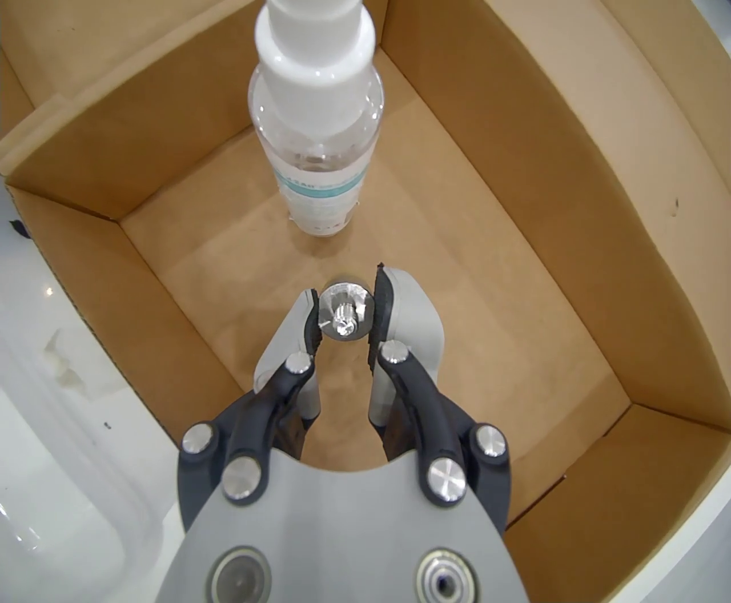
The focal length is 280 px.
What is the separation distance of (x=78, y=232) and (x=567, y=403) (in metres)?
0.30

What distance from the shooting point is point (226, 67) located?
0.405 ft

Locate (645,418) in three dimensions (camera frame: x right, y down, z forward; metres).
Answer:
(0.197, 0.087, 0.167)

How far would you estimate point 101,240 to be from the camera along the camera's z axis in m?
0.13

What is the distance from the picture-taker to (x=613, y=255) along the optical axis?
0.448 ft

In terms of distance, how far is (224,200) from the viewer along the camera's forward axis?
0.539 feet

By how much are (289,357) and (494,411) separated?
15.3 centimetres

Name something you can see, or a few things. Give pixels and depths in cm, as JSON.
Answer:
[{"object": "white cap", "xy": [317, 123], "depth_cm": 6.7}]

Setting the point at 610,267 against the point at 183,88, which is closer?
the point at 183,88

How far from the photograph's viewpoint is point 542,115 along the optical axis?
124 mm

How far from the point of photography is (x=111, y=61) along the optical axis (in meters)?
0.10

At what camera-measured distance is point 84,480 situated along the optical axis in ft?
0.22

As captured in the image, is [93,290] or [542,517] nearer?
[93,290]

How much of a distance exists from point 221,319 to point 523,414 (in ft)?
0.67

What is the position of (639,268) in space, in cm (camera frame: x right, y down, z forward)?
(14.4, -1.1, 12.8)

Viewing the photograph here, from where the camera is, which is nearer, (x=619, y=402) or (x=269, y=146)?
(x=269, y=146)

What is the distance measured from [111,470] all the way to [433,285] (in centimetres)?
16.4

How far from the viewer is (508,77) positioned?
12.4 cm
